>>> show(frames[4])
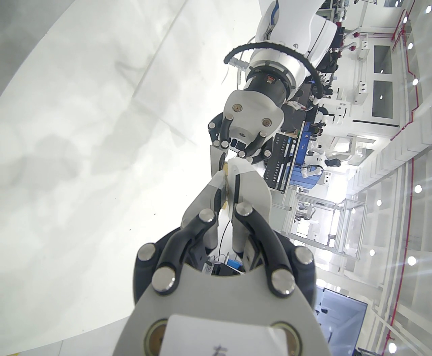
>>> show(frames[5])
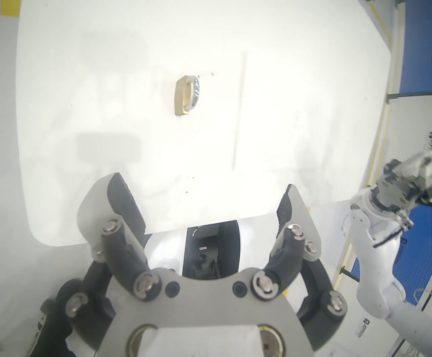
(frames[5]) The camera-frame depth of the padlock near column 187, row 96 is 0.19 meters.
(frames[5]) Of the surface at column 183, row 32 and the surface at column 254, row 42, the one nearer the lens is the surface at column 183, row 32.
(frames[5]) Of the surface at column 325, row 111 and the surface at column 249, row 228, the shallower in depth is the surface at column 325, row 111.
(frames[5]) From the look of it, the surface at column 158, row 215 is 0.26 meters from the camera.
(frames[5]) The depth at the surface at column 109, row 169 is 0.21 meters.
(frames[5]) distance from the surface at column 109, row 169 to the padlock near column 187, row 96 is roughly 0.14 meters
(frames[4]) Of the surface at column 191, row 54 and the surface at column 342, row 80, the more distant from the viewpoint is the surface at column 342, row 80.
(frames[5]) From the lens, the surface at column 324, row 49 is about 0.35 meters away.
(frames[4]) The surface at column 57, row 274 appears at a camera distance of 0.21 meters.
